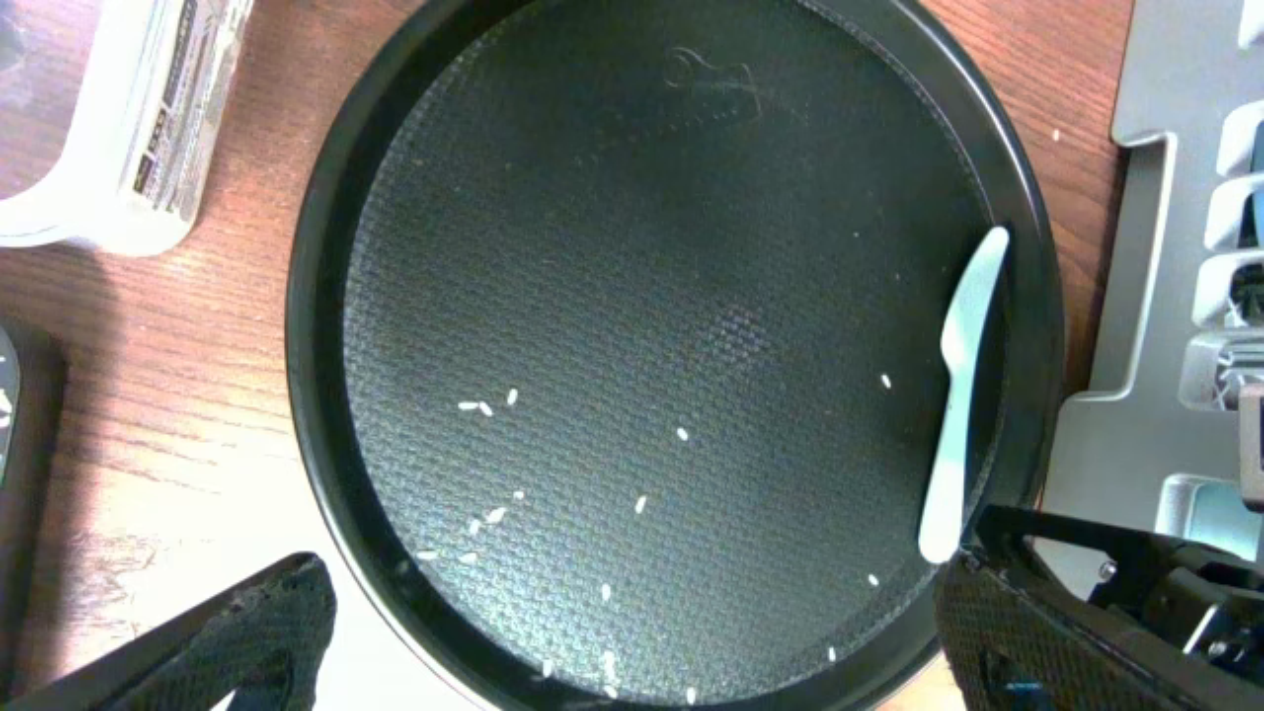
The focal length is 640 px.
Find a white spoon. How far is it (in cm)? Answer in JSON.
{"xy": [972, 299], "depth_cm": 33.0}
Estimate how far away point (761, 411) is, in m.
0.29
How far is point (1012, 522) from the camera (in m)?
0.26
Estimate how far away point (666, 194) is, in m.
0.28
